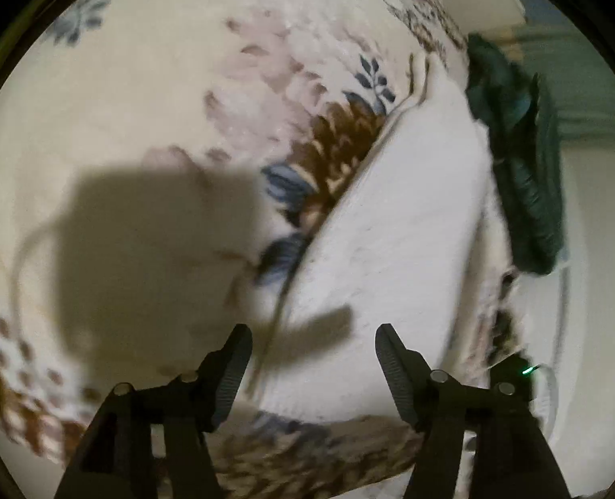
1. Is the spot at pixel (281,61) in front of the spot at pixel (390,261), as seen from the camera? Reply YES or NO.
YES
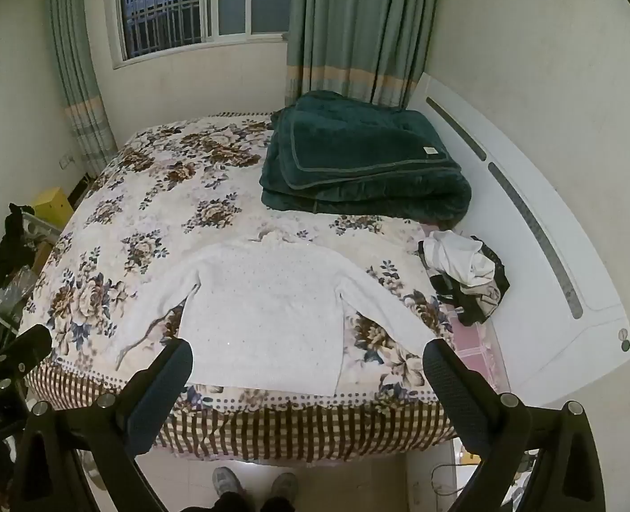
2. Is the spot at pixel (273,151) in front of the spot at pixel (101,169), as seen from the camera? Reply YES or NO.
YES
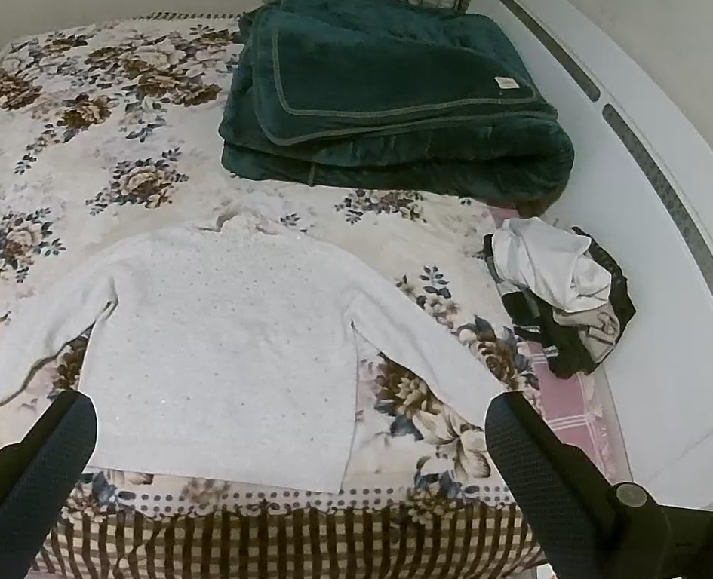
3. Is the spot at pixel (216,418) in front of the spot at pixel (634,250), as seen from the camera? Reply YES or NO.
YES
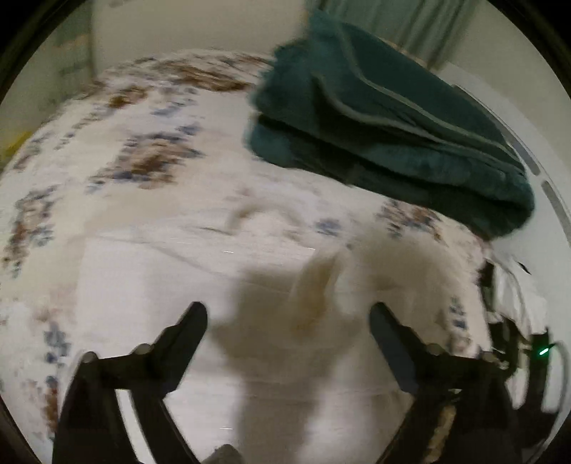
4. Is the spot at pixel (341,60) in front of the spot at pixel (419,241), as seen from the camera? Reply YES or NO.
YES
